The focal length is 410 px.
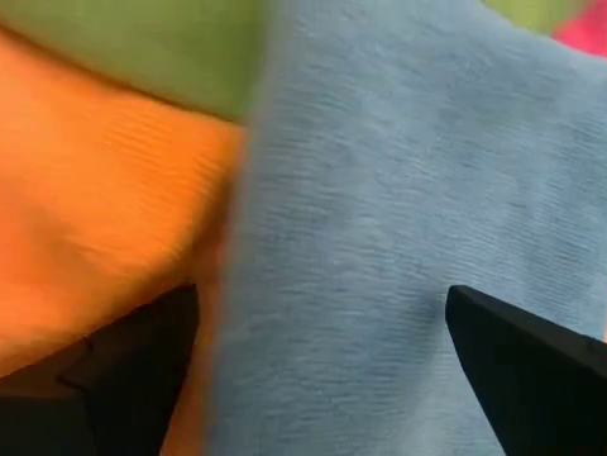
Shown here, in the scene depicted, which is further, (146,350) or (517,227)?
(517,227)

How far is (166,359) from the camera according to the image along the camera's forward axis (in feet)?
0.289

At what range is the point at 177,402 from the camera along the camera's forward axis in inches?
3.81

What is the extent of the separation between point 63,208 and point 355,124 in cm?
6.9

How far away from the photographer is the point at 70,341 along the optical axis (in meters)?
0.088

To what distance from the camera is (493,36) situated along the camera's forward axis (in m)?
0.112

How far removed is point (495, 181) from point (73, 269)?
0.114 meters

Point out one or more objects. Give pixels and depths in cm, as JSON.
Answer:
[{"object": "blue towel", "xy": [420, 190], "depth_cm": 10.9}, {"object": "orange towel", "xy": [42, 190], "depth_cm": 8.8}]

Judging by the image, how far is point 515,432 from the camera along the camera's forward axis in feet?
0.280

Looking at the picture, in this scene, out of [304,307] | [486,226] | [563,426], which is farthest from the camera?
[486,226]

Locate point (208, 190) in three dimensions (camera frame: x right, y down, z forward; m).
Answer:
(-0.024, -0.009, 0.101)

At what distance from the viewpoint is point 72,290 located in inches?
3.46

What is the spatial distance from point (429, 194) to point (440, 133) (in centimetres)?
1.7

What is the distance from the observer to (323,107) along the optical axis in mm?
94

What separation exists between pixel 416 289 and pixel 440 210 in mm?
22

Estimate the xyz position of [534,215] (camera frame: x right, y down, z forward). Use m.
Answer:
(0.071, -0.004, 0.129)

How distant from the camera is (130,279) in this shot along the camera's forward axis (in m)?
0.091
